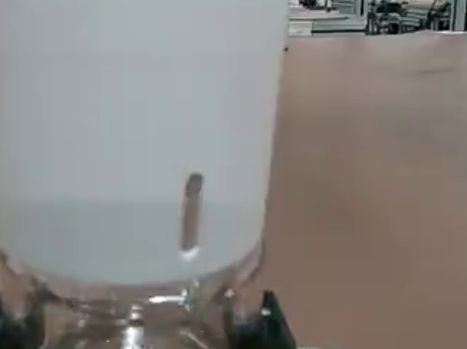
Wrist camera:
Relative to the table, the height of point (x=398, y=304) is 0 millimeters.
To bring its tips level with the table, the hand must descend 41 millimeters.
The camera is 129 millimeters above the table.
